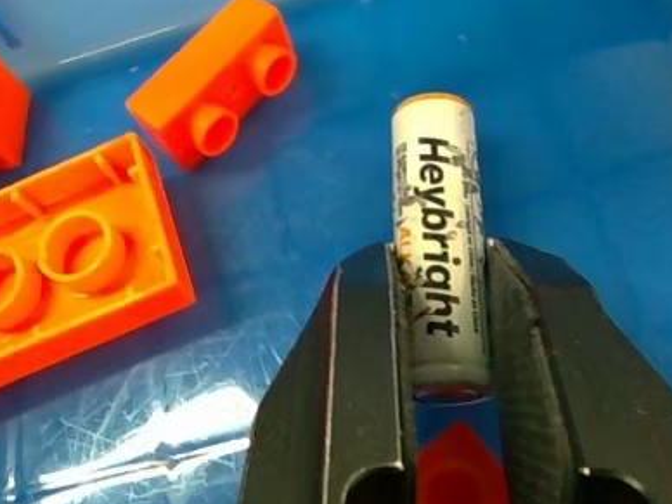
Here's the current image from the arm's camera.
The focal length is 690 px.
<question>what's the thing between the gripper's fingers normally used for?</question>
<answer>powering small electronic devices</answer>
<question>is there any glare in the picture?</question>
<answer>yes, there's a bright white reflection on the blue surface at the lower left.</answer>
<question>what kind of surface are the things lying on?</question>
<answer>they're on a shiny, scratched blue surface that looks like plastic.</answer>
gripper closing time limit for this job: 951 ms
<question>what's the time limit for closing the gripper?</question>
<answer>951 ms</answer>
